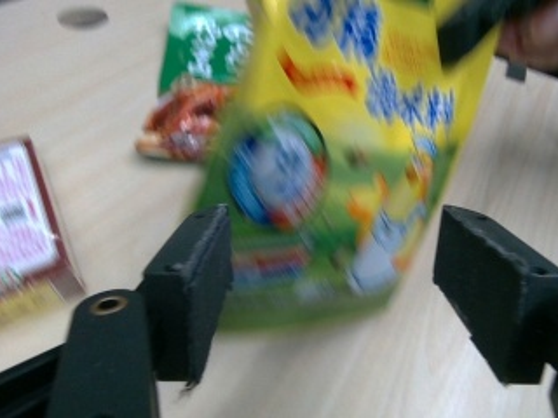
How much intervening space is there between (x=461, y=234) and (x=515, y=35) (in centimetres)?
16.3

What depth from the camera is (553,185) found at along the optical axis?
298 millimetres

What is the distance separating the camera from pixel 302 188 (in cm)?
13.9

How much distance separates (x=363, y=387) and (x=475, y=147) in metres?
0.235

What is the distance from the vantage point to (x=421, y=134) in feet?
0.512

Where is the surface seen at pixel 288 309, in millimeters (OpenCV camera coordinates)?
(4, 44, 165)

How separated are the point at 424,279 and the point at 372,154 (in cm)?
12.4

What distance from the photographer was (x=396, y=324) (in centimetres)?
21.5

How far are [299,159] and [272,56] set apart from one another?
36 millimetres

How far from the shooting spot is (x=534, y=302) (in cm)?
6.6

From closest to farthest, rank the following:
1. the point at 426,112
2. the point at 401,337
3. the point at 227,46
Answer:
the point at 426,112 < the point at 401,337 < the point at 227,46

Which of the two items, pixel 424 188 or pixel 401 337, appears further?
pixel 401 337

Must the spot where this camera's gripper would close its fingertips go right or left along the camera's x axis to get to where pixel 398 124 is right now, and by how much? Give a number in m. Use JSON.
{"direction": "right", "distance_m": 0.031}

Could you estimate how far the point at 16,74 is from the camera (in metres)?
0.343

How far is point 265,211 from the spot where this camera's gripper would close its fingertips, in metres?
0.035

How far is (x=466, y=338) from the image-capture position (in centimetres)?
21.2

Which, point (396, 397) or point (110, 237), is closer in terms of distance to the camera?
point (396, 397)

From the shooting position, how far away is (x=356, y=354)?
20.3 cm

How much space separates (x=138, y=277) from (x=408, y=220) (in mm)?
155

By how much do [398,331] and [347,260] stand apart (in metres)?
0.081

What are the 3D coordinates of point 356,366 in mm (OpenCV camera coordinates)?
(42, 84, 199)

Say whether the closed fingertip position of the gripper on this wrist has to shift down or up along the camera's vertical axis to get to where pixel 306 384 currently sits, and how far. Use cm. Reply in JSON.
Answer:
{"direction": "down", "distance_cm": 8.3}

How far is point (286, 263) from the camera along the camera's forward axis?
5.96 inches

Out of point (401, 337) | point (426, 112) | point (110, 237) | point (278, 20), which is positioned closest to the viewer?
point (278, 20)

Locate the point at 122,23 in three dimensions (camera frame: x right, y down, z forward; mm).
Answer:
(-167, -200, 413)

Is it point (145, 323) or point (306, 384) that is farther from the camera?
point (306, 384)

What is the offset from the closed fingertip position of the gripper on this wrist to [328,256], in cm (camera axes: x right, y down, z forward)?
(0.4, 1.4, 4.5)
